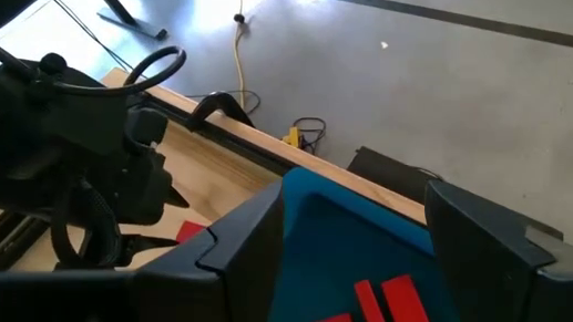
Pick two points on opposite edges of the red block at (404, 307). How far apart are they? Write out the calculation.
Actual size ≈ 2.9 cm
Opposite edges: (391, 312), (421, 302)
Size in pixels = √((421 - 391)² + (312 - 302)²) = 32 px
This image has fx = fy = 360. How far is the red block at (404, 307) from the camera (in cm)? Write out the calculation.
Depth = focal length × actual size / size in pixels = 360 × 2.9 / 32 = 32.6 cm
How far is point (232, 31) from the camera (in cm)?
219.1
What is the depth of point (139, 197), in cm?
28.5
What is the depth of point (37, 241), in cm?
51.1
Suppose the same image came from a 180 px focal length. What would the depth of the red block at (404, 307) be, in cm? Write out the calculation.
Depth = focal length × actual size / size in pixels = 180 × 2.9 / 32 = 16.3 cm
